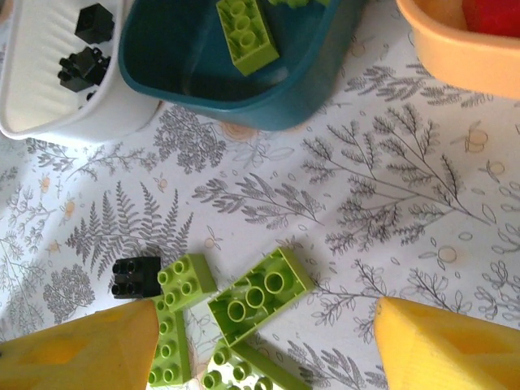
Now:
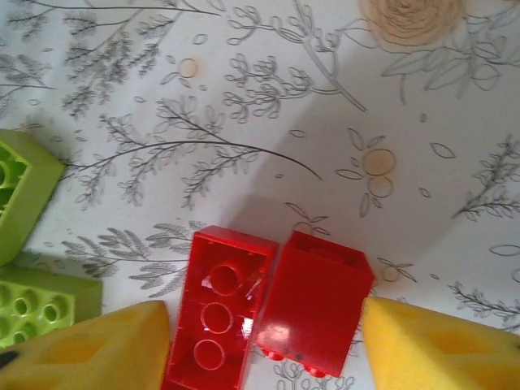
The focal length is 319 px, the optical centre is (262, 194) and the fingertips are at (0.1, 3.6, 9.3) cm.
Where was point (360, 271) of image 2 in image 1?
out of view
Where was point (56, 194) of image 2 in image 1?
[297, 303]
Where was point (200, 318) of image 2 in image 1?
out of view
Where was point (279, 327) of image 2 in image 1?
out of view
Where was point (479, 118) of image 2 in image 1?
out of view
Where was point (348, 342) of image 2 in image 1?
out of view
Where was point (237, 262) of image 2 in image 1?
out of view
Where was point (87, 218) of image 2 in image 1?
[317, 332]
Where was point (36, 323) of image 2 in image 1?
out of view
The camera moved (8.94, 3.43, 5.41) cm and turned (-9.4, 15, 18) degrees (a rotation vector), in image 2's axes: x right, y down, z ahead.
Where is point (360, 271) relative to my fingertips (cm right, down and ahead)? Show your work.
Match in image 1: out of view, so can't triangulate
Depth ~ 10.5 cm
Right of the camera = (x - centre x) * depth / focal length = (360 - 262) * 10.5 / 319 = 3.2 cm
Down from the camera = (y - centre y) * depth / focal length = (271 - 194) * 10.5 / 319 = 2.5 cm
From the fingertips = (right, down, depth) - fingertips = (3.2, 2.5, 10.5) - (0.1, 3.6, 9.3) = (3.1, -1.1, 1.2) cm
Would closing now pinch that exact spot? maybe
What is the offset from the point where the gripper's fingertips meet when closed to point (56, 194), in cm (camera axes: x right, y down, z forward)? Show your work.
Match in image 1: (297, 303)
Lens distortion: small
With the camera's turn undone = (297, 303) rotated by (9.4, -15, -18) degrees = (237, 245)
Shift in x = 237 - 56 = 181 px
Pixels from centre = 237 - 262 = -25 px
Depth = (focal length * move right - pixels from centre * move ahead) / shift = (319 * 8.94 - (-25) * 5.41) / 181 = (2851.86 - (-135.25)) / 181 = 2987.11 / 181 = 16.5 cm
Right of the camera = (x - centre x) * depth / focal length = (56 - 262) * 16.5 / 319 = -10.7 cm
Down from the camera = (y - centre y) * depth / focal length = (194 - 194) * 16.5 / 319 = 0.0 cm
From the fingertips = (right, down, depth) - fingertips = (-10.7, 0.0, 16.5) - (0.1, 3.6, 9.3) = (-10.8, -3.6, 7.2) cm
Would closing now pinch that exact spot? no
